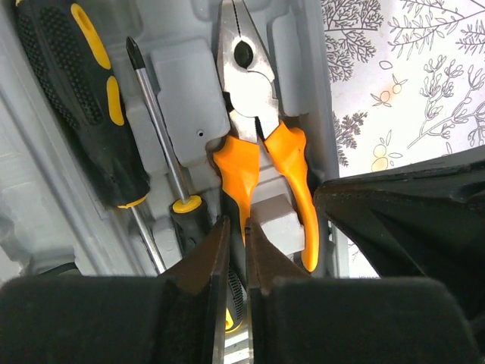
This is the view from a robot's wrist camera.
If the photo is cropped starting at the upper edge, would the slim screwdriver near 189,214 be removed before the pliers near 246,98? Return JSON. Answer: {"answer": "no"}
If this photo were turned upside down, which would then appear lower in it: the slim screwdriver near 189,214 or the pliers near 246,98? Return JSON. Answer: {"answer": "the pliers"}
